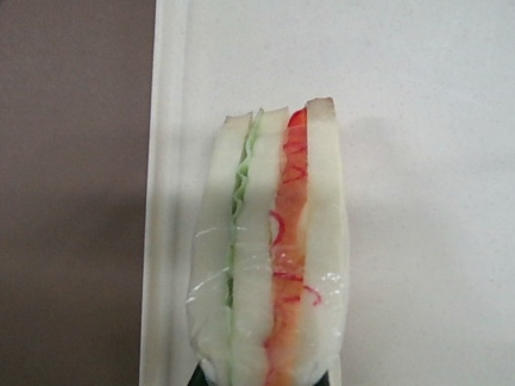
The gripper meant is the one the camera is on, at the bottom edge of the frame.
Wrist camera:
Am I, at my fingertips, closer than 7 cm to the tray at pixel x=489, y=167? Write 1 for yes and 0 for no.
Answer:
0
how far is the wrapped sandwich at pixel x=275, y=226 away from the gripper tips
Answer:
The wrapped sandwich at pixel x=275, y=226 is 55 mm away.
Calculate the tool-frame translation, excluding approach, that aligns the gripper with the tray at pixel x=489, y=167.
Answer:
It's 97 mm to the right and 68 mm up in the gripper's frame.
